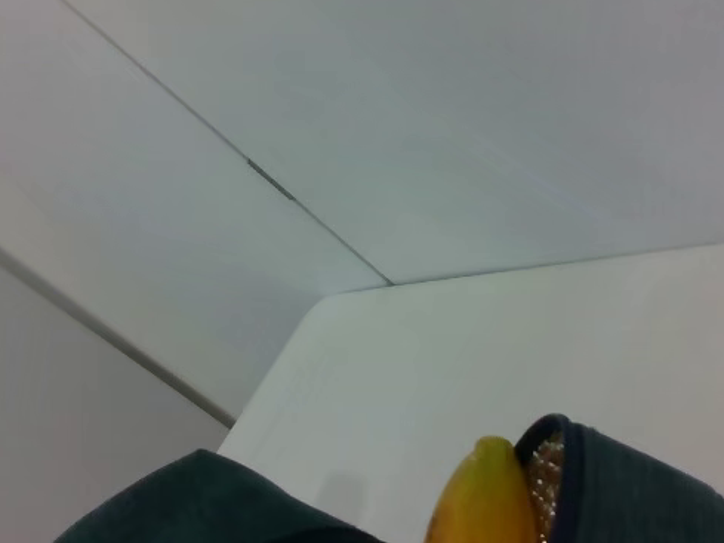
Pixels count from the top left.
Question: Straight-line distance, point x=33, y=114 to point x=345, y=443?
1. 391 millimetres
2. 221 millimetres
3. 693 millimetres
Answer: 1. 391 millimetres

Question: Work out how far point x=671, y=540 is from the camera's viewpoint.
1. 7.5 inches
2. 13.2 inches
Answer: 1. 7.5 inches

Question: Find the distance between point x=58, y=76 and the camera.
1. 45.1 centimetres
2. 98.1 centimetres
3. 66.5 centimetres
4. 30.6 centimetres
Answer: 3. 66.5 centimetres

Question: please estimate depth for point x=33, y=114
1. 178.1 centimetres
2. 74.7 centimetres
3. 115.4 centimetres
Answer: 2. 74.7 centimetres

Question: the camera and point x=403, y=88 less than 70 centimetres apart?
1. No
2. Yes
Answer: 2. Yes

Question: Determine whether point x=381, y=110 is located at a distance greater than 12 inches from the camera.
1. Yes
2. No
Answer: 1. Yes

